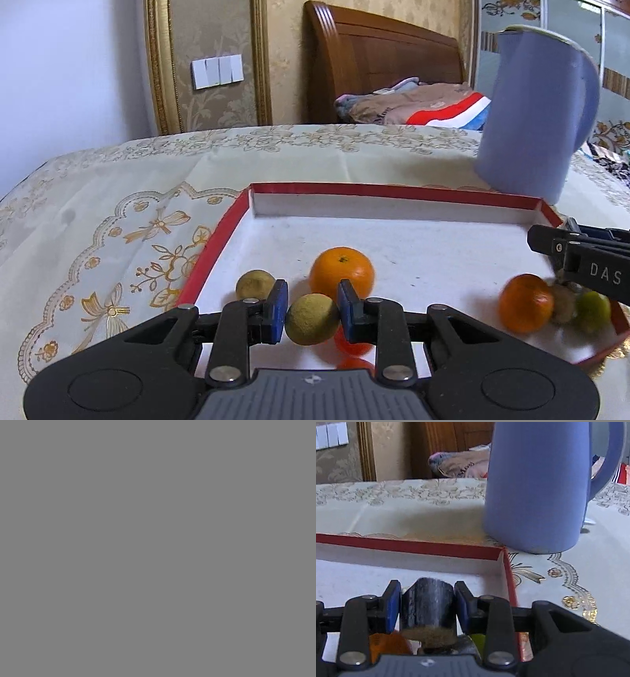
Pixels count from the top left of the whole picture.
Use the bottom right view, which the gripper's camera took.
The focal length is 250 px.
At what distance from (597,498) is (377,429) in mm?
910

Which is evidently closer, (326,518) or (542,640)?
(542,640)

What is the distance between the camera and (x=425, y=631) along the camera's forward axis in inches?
4.45

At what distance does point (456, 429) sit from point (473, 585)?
3.634 ft

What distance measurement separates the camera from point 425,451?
1.057 metres

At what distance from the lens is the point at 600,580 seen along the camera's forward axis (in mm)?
268

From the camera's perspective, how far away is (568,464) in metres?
0.271

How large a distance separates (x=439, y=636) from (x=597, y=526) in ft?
1.178

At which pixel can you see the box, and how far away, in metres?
(383, 543), 0.254 metres

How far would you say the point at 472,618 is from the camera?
0.097 meters

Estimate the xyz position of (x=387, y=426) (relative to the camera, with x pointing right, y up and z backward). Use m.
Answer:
(-0.365, 0.548, -0.977)

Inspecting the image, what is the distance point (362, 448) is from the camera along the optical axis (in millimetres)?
894

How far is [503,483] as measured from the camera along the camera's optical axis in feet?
1.007

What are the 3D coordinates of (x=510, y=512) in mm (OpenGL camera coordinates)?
(48, 45, -311)

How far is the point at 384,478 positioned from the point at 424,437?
0.870 ft

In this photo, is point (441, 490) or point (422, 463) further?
point (422, 463)

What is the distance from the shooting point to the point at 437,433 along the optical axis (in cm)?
106.0

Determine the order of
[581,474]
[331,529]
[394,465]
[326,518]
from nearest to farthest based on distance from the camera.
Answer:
1. [581,474]
2. [331,529]
3. [326,518]
4. [394,465]
